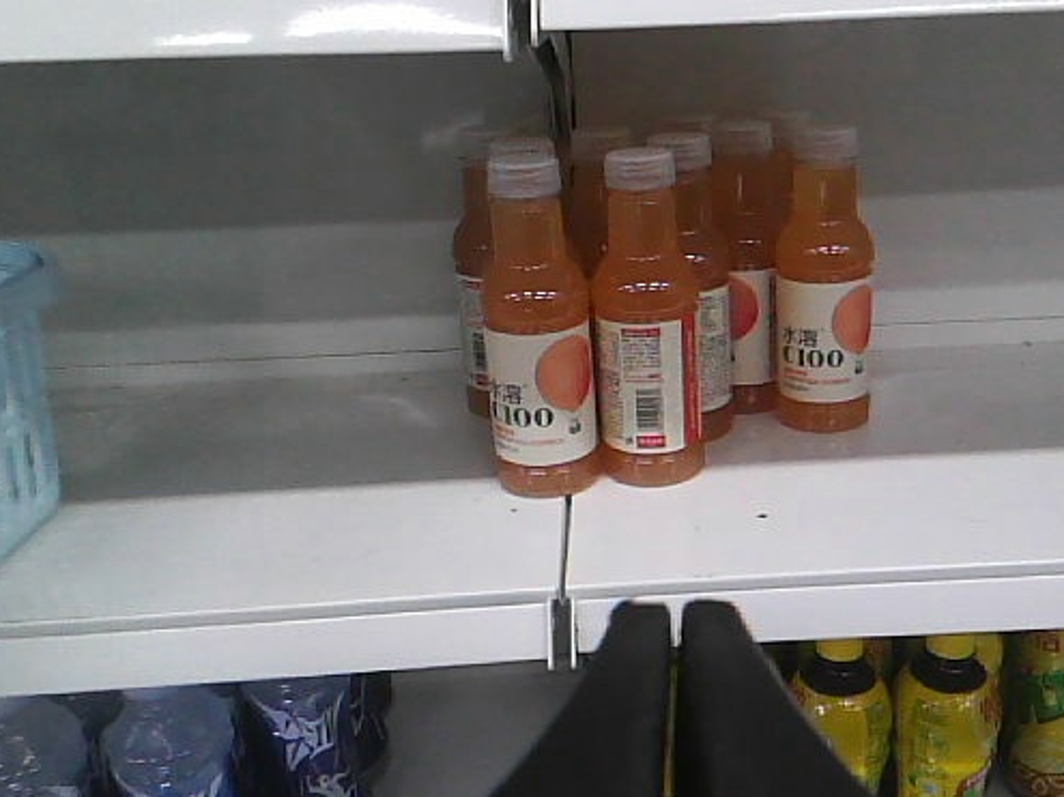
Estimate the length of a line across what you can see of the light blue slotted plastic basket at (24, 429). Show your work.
True span ≈ 17.8 cm
Opposite edges: (24, 245), (24, 538)
Span in pixels = 538 - 245 = 293 px
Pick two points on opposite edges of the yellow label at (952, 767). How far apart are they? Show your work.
True span ≈ 5.5 cm
Opposite edges: (899, 767), (987, 767)
Span in pixels = 987 - 899 = 88 px
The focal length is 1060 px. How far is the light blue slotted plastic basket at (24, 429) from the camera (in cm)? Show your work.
Distance from the camera = focal length * true span / span in pixels = 1060 * 17.8 / 293 = 64.4 cm
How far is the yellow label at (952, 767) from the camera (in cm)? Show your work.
Distance from the camera = focal length * true span / span in pixels = 1060 * 5.5 / 88 = 66.2 cm
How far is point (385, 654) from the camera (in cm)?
54.3
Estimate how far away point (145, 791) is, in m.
0.648
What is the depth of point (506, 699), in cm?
93.6
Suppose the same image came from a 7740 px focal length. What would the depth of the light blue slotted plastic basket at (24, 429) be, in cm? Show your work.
Distance from the camera = focal length * true span / span in pixels = 7740 * 17.8 / 293 = 470.2 cm
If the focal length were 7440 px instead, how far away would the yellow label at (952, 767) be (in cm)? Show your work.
Distance from the camera = focal length * true span / span in pixels = 7440 * 5.5 / 88 = 465.0 cm
